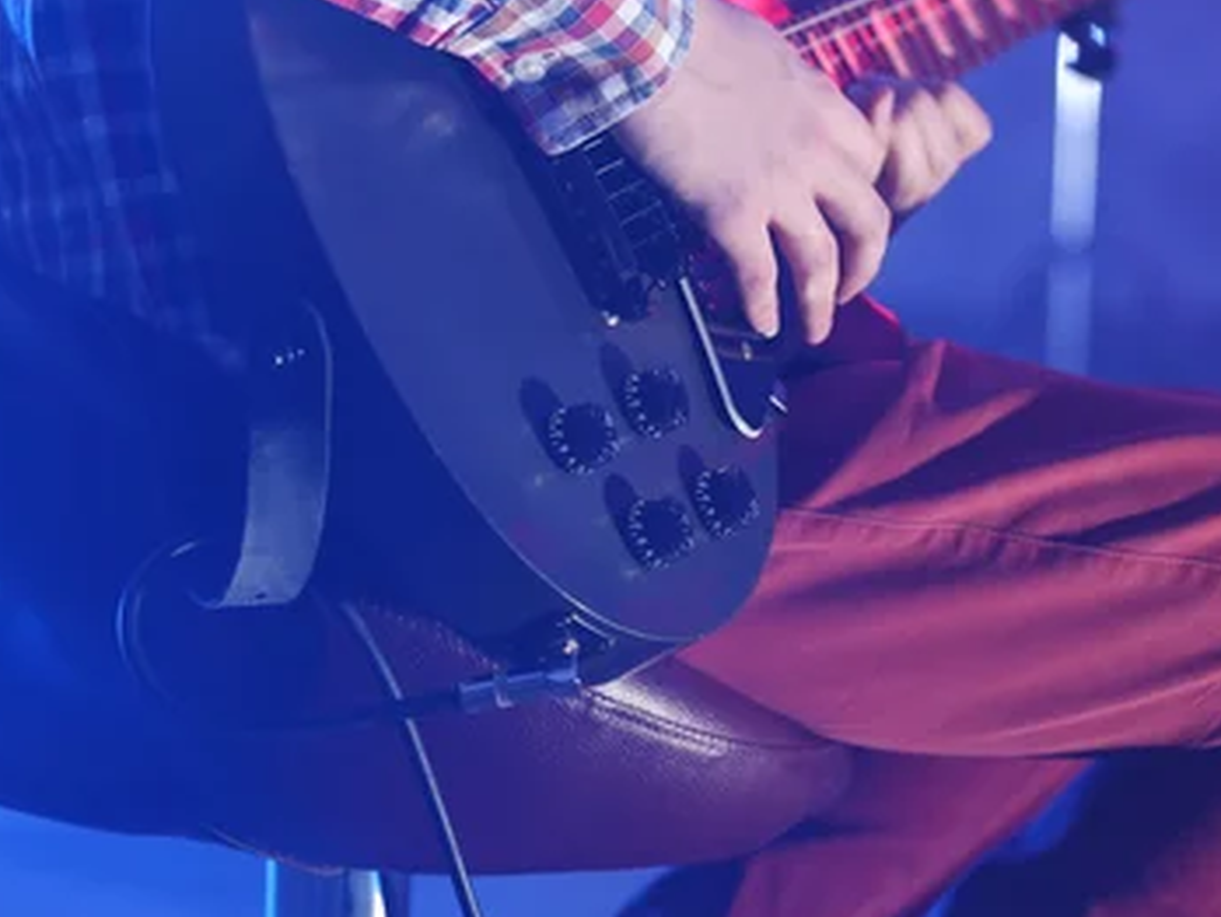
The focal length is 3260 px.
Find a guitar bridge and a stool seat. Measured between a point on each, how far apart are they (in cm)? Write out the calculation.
Guitar bridge: pixel (613, 229), depth ≈ 154.3 cm
Stool seat: pixel (351, 778), depth ≈ 151.3 cm
Offset across the image ≈ 28.1 cm
Depth offset = 154.3 - 151.3 = 3.0 cm
Straight-line distance = sqrt(offset across the image^2 + depth offset^2) = sqrt(28.1^2 + 3.0^2) = 28.3 cm
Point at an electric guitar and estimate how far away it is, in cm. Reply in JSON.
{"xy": [530, 278], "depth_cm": 150.2}
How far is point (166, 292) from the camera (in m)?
1.543
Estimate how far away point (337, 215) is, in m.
1.425
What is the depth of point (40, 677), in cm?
160.7
